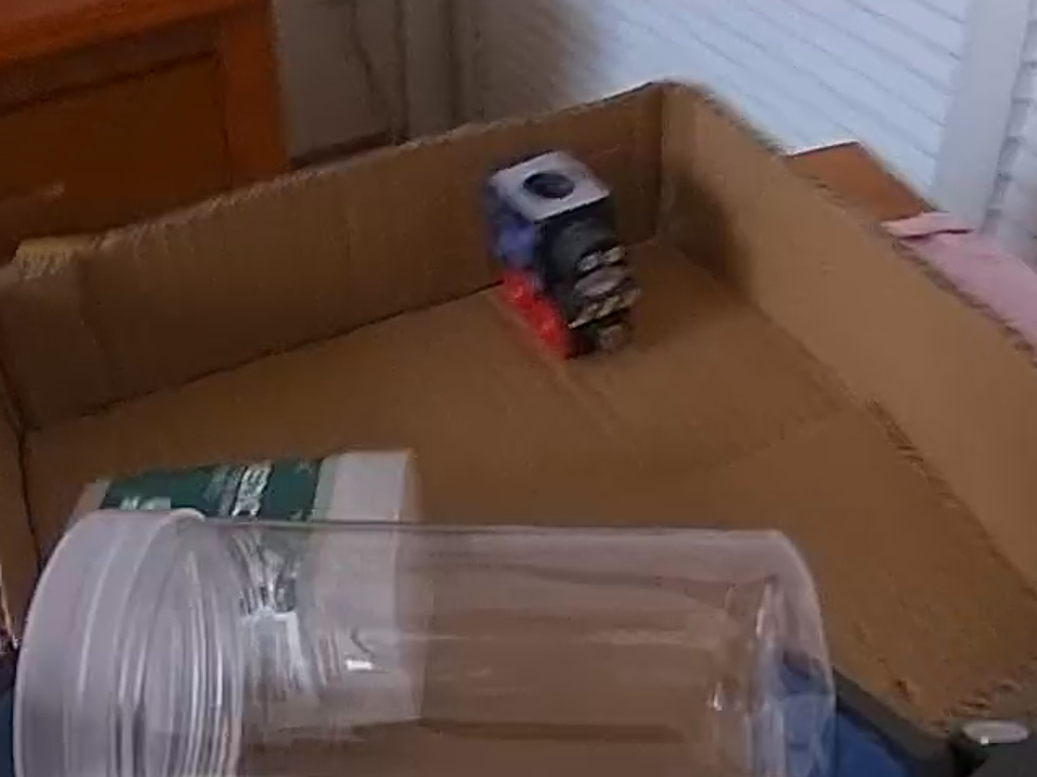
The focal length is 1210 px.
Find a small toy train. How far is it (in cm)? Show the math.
Location: (552, 216)
Edges: (534, 158), (587, 354)
Size in pixels = √((587 − 534)² + (354 − 158)²) = 203 px
Actual size ≈ 6.3 cm
Distance = focal length × actual size / size in pixels = 1210 × 6.3 / 203 = 37.6 cm
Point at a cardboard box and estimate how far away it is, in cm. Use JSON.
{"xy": [1002, 560], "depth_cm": 29.8}
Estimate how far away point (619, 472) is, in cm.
33.9
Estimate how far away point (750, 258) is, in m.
0.383
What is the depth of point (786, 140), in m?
0.889
